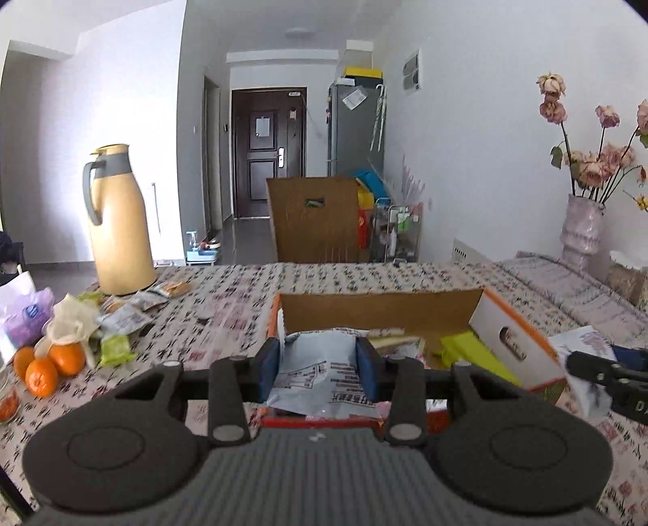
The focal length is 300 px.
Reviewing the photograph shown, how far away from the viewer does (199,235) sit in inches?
123.83

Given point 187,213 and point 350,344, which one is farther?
point 187,213

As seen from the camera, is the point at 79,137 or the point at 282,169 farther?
the point at 282,169

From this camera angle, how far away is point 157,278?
624 millimetres

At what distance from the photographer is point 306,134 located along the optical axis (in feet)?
14.34

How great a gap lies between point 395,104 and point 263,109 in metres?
2.54

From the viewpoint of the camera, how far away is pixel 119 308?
41.8 cm

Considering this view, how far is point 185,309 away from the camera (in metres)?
0.50

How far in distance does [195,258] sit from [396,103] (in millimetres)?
2377

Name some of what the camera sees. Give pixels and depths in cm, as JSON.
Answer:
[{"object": "dark brown door", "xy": [269, 151], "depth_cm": 444.6}, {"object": "grey refrigerator", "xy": [357, 125], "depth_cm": 280.9}, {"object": "white snack packet", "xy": [319, 372], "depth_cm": 13.2}, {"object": "yellow-green packet", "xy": [474, 347], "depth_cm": 33.3}]

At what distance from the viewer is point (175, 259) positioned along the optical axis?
106.26 inches

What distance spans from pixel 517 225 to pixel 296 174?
3.95 m

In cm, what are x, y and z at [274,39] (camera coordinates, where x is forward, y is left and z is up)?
(317.0, 59.6, 310.5)

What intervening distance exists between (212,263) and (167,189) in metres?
0.82

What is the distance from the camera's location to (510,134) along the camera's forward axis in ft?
3.33

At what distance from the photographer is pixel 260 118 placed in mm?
4235

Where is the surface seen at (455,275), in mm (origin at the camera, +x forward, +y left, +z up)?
(668, -325, -12)

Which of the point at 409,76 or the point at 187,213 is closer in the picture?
the point at 409,76
